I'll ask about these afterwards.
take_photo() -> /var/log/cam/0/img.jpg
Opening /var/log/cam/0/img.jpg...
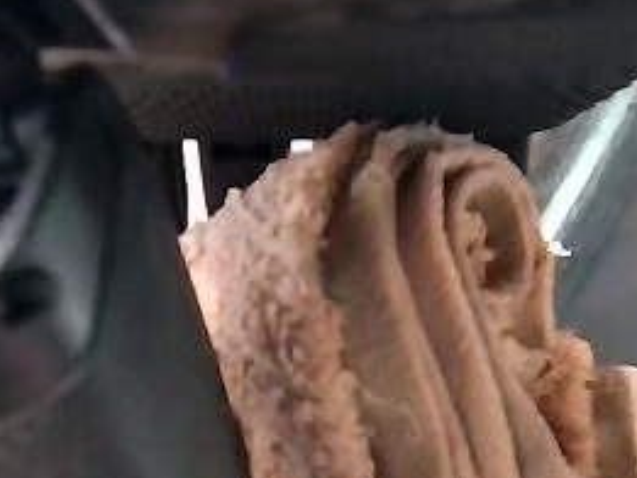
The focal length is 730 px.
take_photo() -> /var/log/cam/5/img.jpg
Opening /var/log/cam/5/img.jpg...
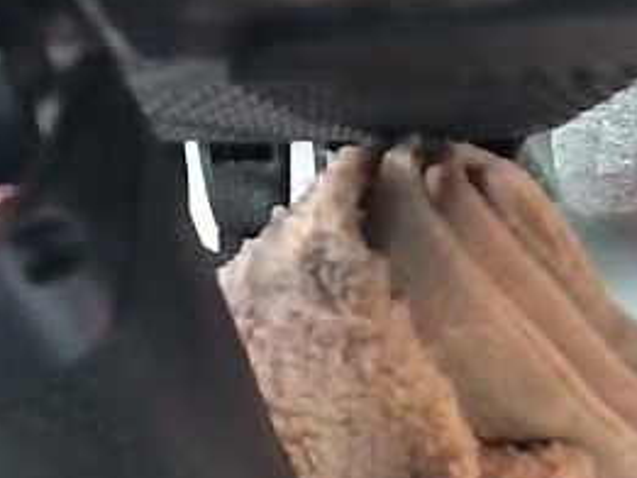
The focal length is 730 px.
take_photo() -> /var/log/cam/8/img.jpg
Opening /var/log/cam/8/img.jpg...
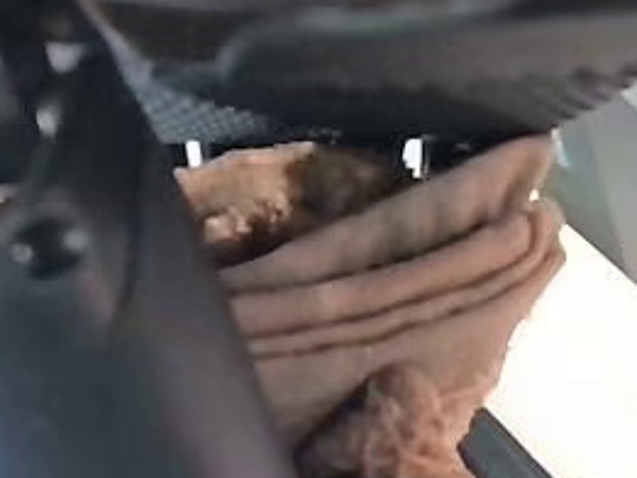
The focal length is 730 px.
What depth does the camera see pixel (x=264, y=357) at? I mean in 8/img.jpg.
Around 11.4 centimeters

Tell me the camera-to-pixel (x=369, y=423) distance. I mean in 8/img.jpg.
Around 11.8 centimeters

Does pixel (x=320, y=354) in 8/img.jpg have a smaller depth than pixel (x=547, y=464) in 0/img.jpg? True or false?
False

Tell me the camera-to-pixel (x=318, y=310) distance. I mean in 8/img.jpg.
Around 11.7 centimeters

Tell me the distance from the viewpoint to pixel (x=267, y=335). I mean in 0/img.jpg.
Around 8.1 centimeters

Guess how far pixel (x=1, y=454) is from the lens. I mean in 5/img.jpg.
Around 6.2 centimeters

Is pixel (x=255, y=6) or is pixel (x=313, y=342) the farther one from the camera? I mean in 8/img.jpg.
Pixel (x=313, y=342)

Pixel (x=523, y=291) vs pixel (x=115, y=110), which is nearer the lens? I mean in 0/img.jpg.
Pixel (x=115, y=110)

